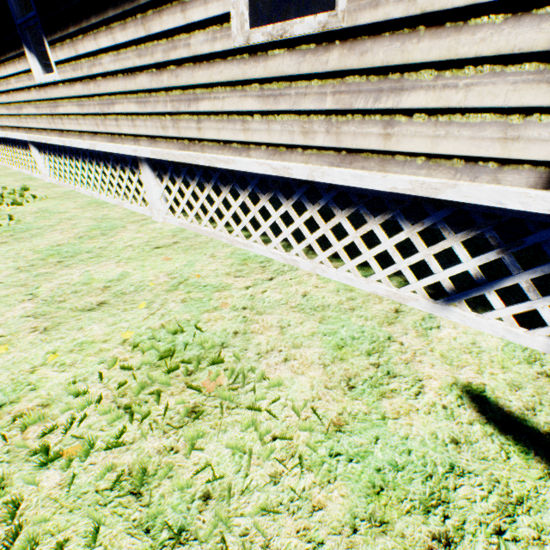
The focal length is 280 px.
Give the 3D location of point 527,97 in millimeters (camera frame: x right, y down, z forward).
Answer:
(1352, -952, 1475)

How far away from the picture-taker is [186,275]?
2.92 metres

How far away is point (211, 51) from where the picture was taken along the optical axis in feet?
8.32

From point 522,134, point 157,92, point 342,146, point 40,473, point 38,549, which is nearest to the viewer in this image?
point 38,549

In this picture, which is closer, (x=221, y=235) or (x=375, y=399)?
(x=375, y=399)

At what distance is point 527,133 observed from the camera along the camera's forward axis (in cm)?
153

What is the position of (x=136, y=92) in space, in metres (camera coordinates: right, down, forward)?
(-1.73, -2.28, 3.43)

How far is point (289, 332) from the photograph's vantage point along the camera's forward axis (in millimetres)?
2152

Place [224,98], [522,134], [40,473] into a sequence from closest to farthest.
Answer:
[40,473] → [522,134] → [224,98]

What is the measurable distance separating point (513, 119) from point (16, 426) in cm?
324

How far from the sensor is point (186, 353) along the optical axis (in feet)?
6.45

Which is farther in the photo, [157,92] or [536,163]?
[157,92]

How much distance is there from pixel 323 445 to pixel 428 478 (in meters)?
0.49

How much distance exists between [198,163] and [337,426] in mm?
2899

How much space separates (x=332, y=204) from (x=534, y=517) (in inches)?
88.1

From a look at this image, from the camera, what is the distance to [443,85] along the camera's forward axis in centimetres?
166

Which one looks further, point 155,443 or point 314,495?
point 155,443

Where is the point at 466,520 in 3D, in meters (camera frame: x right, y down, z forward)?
(0.80, 1.03, 1.15)

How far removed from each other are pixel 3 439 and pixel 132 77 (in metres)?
3.81

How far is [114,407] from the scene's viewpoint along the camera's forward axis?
157cm

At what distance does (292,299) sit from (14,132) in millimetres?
9023

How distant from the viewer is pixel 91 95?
409 centimetres

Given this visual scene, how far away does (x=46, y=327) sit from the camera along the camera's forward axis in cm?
221
